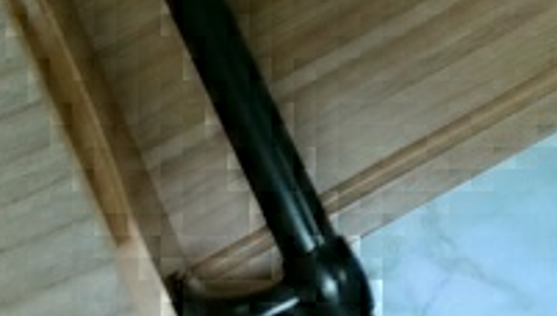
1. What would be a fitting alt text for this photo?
A blurry close-up of a glossy dark bar in front of wood-grained panels, with a pale blue surface in the corner.
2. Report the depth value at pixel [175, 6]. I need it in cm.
32.2
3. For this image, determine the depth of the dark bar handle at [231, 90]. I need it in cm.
31.8
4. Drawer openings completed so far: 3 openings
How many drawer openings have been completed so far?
3 openings
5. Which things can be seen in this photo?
A dark rounded bar with a curved end piece, wood-grained panels with brown edges, and a pale bluish surface.
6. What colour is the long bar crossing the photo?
Black
